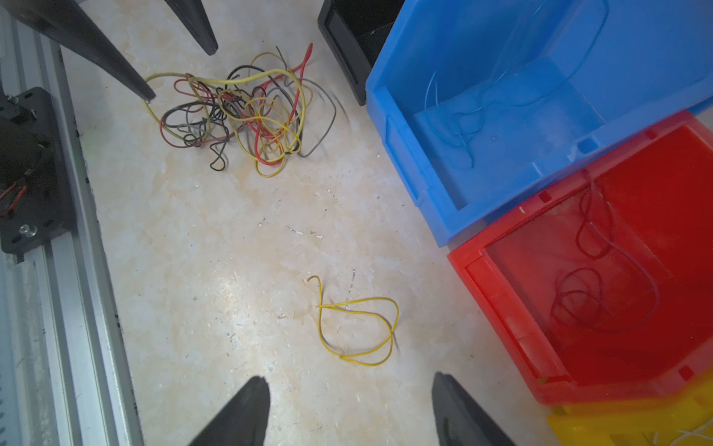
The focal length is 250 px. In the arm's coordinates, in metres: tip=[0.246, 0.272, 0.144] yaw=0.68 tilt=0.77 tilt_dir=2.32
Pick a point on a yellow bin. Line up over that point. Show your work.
Yellow bin: at (640, 429)
Where the gripper would land: (362, 347)
Gap right in the picture ≈ 0.155 m
Gap up in the picture ≈ -0.030 m
Picture right, in the arm's axes = (cos(yaw), sin(yaw)) = (cos(0.68), sin(0.68)) = (0.778, 0.629)
Picture up, in the arm's axes = (-sin(yaw), cos(yaw)) = (-0.629, 0.778)
Move = gap right × picture right + gap up × picture up = 0.155 × (0.778, 0.629) + (-0.030) × (-0.629, 0.778) = (0.139, 0.074) m
New position = tip + move = (0.246, 0.272) + (0.139, 0.074) = (0.385, 0.346) m
Length of the move = √(0.139² + 0.074²) = 0.157 m
Lined up already (within 0.02 m)? 0.157 ≥ 0.02, so no
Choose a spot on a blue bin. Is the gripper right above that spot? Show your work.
Blue bin: at (508, 89)
Where the gripper would land: (362, 347)
Gap right in the picture ≈ 0.161 m
Gap up in the picture ≈ 0.248 m
Picture right, in the arm's axes = (cos(yaw), sin(yaw)) = (cos(0.68), sin(0.68)) = (0.778, 0.629)
Picture up, in the arm's axes = (-sin(yaw), cos(yaw)) = (-0.629, 0.778)
Move = gap right × picture right + gap up × picture up = 0.161 × (0.778, 0.629) + 0.248 × (-0.629, 0.778) = (-0.031, 0.294) m
New position = tip + move = (0.246, 0.272) + (-0.031, 0.294) = (0.215, 0.566) m
Length of the move = √((-0.031)² + 0.294²) = 0.296 m
Lined up (within 0.02 m)? 0.296 ≥ 0.02, so no
